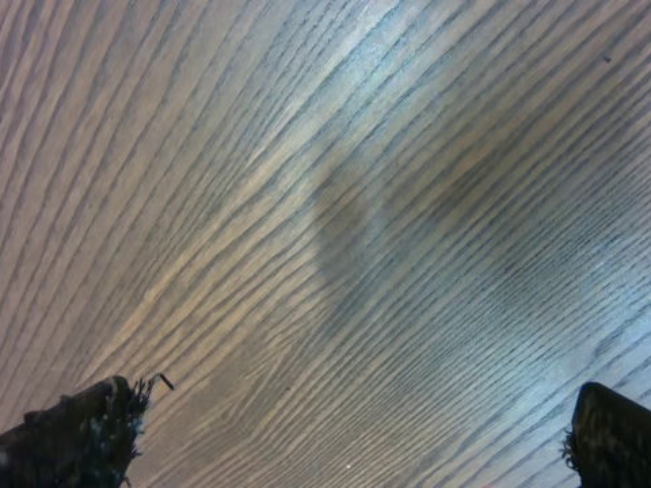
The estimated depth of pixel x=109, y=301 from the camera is 24.4 centimeters.
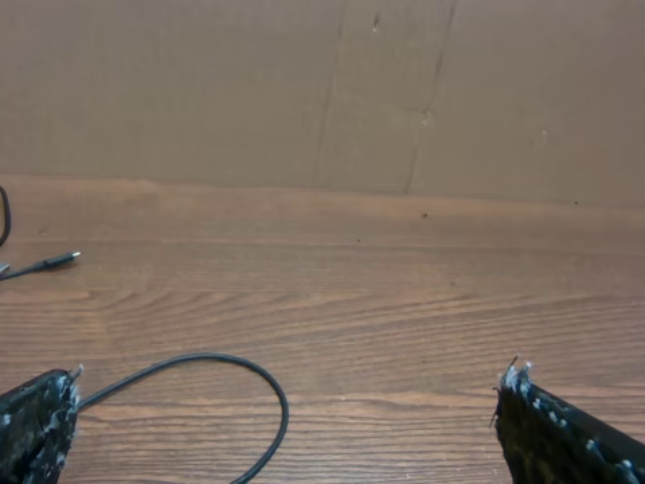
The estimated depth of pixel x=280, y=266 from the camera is 44.8 centimeters.
